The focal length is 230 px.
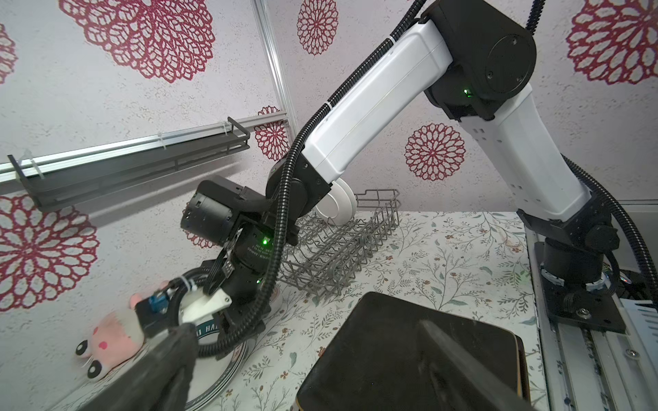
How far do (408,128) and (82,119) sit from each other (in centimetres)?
86.1

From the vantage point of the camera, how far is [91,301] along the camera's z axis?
20.85 inches

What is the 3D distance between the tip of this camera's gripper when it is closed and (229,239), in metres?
0.205

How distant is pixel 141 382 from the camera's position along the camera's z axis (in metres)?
0.064

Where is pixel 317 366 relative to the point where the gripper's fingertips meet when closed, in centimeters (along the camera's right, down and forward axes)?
(1.2, 15.7, 22.0)

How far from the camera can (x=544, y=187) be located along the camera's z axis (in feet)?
1.003

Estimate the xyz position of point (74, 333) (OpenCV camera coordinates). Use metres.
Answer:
(-0.518, 0.270, 0.506)

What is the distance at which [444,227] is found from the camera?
634 mm

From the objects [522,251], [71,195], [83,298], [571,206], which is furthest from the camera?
[83,298]

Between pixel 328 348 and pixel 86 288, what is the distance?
1.862ft

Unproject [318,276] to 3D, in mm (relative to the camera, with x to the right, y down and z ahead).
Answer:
(23, 173, 583)

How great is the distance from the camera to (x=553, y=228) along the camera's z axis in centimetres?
33.8

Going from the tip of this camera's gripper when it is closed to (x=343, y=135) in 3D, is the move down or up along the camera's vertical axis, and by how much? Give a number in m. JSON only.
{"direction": "up", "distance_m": 0.124}

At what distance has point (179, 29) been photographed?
0.671 m

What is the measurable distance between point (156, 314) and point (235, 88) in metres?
0.751

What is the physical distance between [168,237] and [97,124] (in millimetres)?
306

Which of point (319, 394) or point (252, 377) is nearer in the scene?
point (319, 394)

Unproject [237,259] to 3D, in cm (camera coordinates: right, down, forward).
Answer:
(-8.9, 6.4, 28.4)

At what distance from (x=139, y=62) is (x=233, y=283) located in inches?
25.21

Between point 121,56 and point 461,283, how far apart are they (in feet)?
2.999

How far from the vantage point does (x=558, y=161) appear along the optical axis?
0.297 m

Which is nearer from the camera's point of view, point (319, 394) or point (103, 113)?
point (319, 394)

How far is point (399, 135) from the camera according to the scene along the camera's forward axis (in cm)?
76.1

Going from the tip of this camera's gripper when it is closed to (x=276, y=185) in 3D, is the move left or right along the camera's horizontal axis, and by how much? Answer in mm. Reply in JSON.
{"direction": "left", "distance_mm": 37}

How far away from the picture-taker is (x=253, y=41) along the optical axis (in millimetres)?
862

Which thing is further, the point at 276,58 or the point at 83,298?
the point at 276,58

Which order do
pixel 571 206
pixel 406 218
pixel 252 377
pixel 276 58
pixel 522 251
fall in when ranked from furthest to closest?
1. pixel 276 58
2. pixel 406 218
3. pixel 522 251
4. pixel 252 377
5. pixel 571 206
